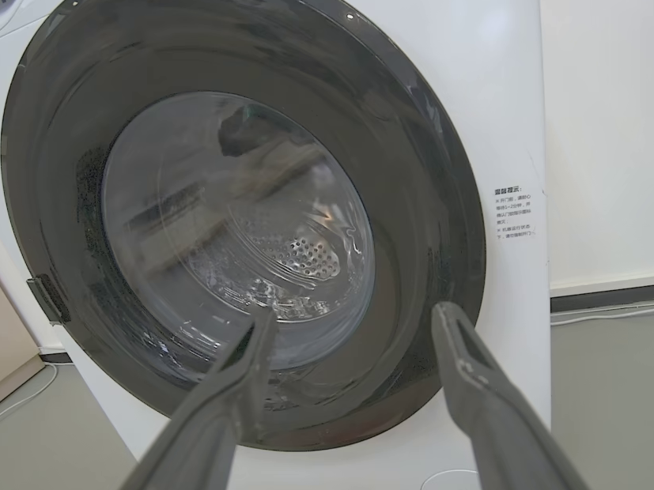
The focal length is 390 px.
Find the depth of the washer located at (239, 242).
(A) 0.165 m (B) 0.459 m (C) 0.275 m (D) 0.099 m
B
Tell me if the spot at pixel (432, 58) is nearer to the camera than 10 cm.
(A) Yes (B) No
B
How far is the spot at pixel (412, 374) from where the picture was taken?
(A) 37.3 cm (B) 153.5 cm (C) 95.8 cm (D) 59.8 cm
A
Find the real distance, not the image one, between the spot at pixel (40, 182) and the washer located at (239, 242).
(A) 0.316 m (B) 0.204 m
B
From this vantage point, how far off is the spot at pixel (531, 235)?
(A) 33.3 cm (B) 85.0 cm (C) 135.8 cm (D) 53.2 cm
A
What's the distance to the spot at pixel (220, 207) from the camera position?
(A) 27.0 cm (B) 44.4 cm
B
